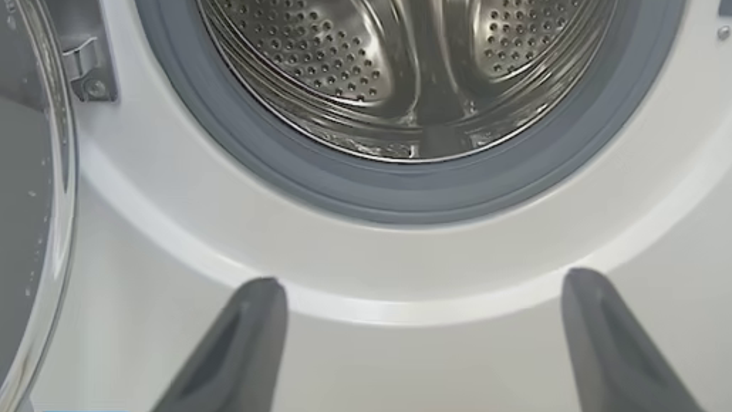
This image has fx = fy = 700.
From the lens, the point at [80, 408] is about 558 millimetres away.
The picture puts the point at [158, 122] at a depth of 446 millimetres.
Looking through the camera, the point at [628, 198] is about 475 millimetres away.
The point at [299, 155] has a depth from the camera of 470 millimetres.
From the viewpoint of this photo, the point at [282, 236] is 492 millimetres away.
The picture puts the point at [182, 270] at a depth of 484 millimetres.
By my estimate, the point at [431, 151] is 495 millimetres from the camera.
